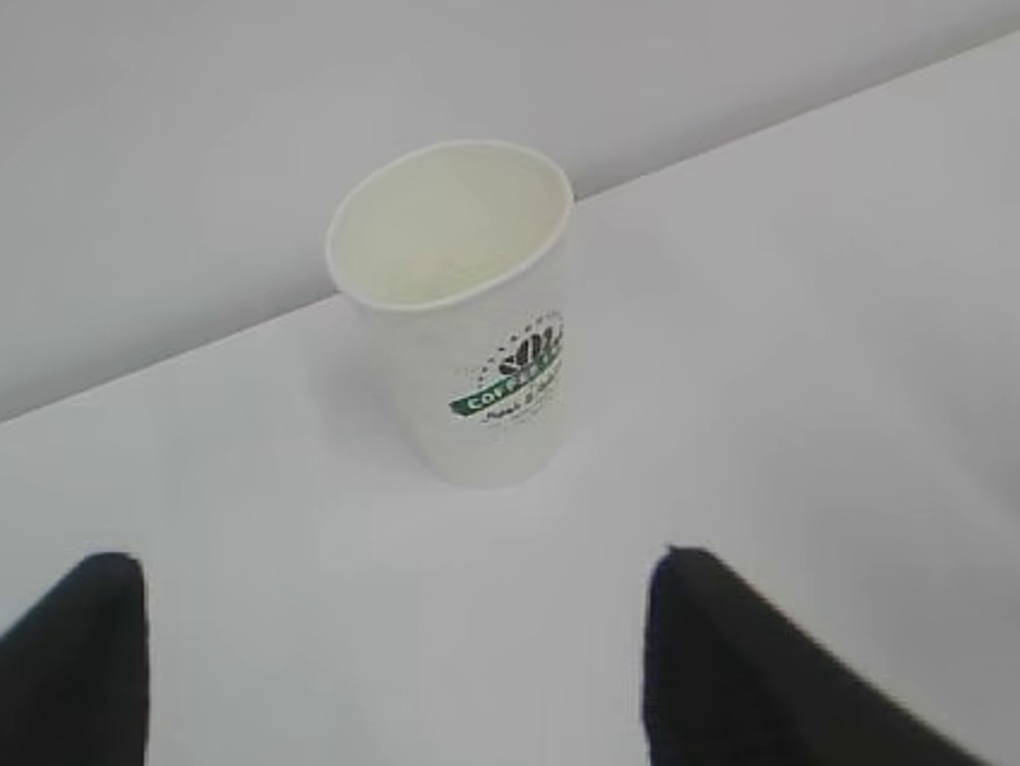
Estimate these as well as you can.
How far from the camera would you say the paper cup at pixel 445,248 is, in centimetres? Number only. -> 45.8
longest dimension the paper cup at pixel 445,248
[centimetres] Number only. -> 12.8
